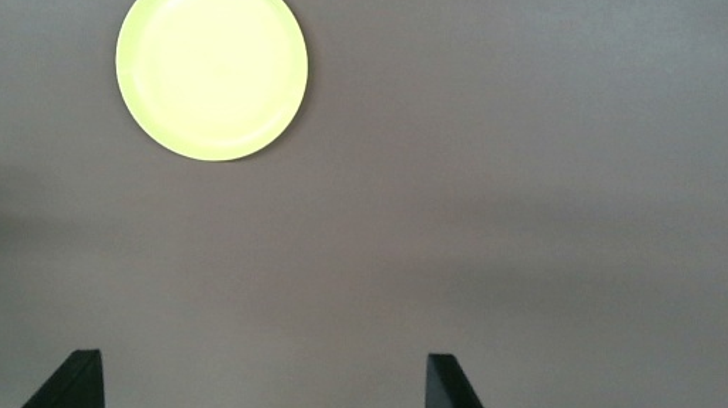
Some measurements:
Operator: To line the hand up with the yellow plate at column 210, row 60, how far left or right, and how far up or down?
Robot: Needs 0.080 m to the left and 0.121 m up to point at the yellow plate at column 210, row 60.
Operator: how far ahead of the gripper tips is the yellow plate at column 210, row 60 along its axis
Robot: 0.391 m more.
